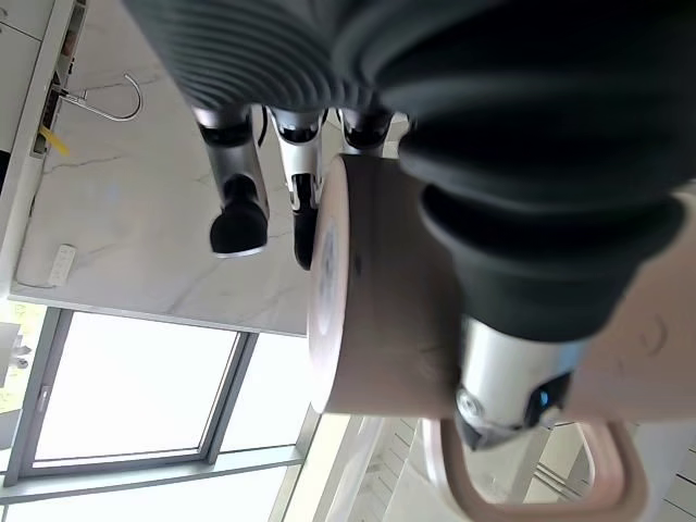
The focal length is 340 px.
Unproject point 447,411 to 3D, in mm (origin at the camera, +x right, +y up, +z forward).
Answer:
(25, -36, 92)

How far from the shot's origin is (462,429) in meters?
0.087

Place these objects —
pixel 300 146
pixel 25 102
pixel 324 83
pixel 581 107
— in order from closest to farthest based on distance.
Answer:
pixel 581 107, pixel 324 83, pixel 300 146, pixel 25 102

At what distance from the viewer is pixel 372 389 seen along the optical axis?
9.0 cm

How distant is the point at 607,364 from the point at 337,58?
102 millimetres

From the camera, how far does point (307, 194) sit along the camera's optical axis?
140 mm

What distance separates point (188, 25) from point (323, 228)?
0.063 m

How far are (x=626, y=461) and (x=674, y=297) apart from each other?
0.170 ft

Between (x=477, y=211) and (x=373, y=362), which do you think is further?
(x=373, y=362)

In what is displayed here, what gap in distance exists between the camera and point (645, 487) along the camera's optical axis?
0.333ft

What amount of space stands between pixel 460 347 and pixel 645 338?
0.058 metres

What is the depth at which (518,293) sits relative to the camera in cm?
5.9

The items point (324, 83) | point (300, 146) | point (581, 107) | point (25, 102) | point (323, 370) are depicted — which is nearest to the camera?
point (581, 107)

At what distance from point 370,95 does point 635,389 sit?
0.107m

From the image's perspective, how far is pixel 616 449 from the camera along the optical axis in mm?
104

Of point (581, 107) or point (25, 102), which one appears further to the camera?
point (25, 102)

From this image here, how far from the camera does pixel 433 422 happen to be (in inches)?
3.95

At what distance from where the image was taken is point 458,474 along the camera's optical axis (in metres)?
0.100

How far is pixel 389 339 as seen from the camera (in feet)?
0.277

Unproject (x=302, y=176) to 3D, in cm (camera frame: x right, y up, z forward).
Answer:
(-2.1, 4.2, 13.8)

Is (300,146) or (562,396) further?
(300,146)

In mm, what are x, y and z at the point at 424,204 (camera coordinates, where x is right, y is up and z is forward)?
(14, 15, 66)

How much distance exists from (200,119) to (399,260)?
0.073 metres
